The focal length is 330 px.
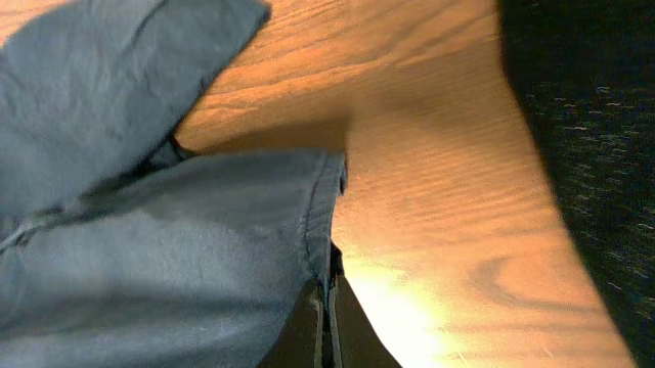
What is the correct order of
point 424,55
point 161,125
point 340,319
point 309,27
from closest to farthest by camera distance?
1. point 340,319
2. point 424,55
3. point 309,27
4. point 161,125

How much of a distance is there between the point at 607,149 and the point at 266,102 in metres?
0.282

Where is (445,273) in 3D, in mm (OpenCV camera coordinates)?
(100, 75, 274)

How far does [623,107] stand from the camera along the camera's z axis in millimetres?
235

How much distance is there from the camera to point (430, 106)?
0.948ft

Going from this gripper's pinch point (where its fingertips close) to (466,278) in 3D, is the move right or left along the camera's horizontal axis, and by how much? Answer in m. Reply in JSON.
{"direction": "right", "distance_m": 0.116}

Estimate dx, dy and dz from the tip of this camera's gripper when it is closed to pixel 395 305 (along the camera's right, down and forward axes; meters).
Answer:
(0.061, 0.069, 0.187)

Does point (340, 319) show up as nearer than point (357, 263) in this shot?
Yes

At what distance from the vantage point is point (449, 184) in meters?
0.280

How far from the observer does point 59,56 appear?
1.176ft

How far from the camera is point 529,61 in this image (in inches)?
10.51

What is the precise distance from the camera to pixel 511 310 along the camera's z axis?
0.260 meters

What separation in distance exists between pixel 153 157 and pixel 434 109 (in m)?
0.290

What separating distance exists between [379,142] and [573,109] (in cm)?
15.0

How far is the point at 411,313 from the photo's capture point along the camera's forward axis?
27.8 cm

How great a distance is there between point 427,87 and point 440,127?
3.8cm

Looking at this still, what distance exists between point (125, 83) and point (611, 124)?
0.439m

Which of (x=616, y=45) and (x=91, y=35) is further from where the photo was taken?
(x=91, y=35)

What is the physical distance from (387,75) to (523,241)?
18.1 centimetres

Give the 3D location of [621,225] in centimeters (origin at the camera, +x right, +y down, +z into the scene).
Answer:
(21.2, 3.1, 23.4)

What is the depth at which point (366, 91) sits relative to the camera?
0.304 metres

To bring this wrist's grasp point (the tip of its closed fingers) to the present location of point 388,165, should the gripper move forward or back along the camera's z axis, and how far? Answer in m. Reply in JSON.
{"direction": "forward", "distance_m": 0.198}

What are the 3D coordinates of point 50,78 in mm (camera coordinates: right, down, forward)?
(-300, -115, 360)

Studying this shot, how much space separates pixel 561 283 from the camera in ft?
0.830

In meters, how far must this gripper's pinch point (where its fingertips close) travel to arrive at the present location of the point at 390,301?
0.207

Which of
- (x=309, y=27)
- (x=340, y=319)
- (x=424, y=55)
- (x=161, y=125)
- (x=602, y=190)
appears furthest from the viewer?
(x=161, y=125)
